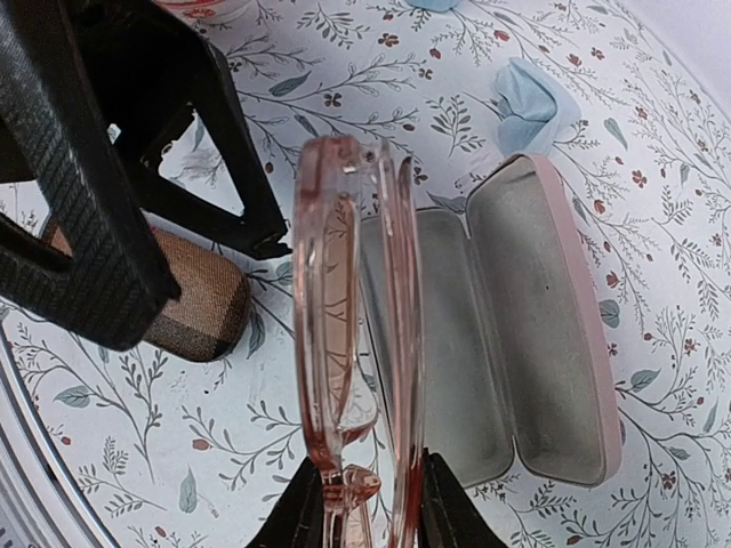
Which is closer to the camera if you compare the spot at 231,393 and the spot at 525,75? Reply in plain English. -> In the depth comparison of the spot at 231,393 and the spot at 525,75, the closer one is the spot at 231,393.
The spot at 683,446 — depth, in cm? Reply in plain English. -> Seen from the camera, the spot at 683,446 lies at a depth of 21.1 cm.
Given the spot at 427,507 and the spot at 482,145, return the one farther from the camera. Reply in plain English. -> In this photo, of the spot at 427,507 and the spot at 482,145, the more distant one is the spot at 482,145.
